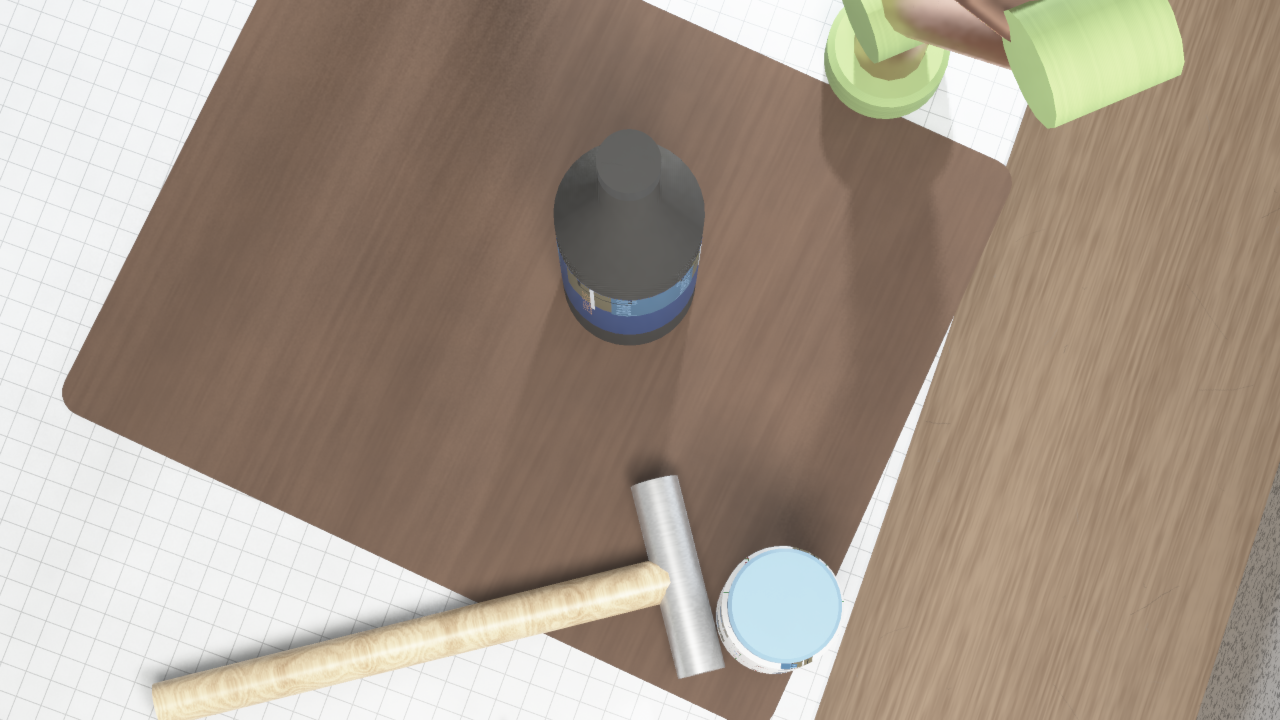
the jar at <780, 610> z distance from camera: 4.3 ft.
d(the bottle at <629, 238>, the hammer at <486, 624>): 0.9 ft.
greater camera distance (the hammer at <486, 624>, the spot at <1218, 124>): The spot at <1218, 124>.
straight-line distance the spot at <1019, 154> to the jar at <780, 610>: 2.8 ft.
